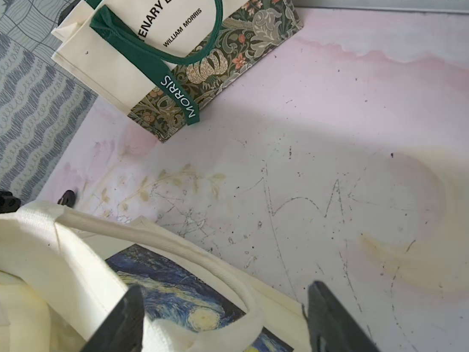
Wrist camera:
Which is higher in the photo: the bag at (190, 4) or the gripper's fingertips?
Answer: The bag at (190, 4)
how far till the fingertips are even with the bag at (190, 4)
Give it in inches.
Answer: 17
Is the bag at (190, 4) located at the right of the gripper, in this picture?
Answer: No
